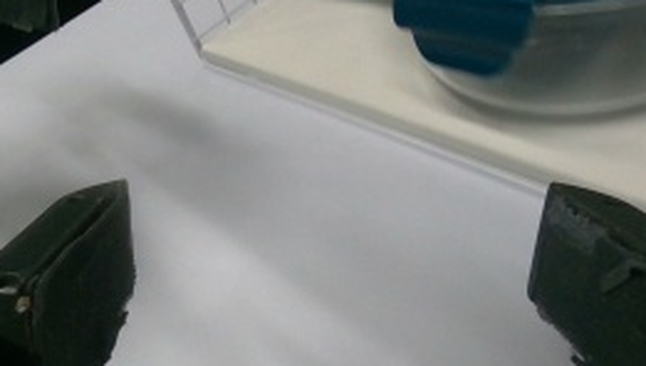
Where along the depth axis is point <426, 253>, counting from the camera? 20.9 cm
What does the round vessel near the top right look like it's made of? It looks like clear glass or transparent plastic.
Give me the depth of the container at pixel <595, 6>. 16.5 cm
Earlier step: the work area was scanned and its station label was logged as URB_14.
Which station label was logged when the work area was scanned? URB_14
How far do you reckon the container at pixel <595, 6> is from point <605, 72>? 4.3 cm
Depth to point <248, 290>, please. 21.6 cm
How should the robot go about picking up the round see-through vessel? Grip it gently but firmly from the sides and keep it level, since it may be breakable or slippery.
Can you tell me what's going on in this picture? Two dark gripper fingers are spread open above a white surface, with part of a clear round vessel with a blue piece on its side resting on a cream-coloured base at the upper right.
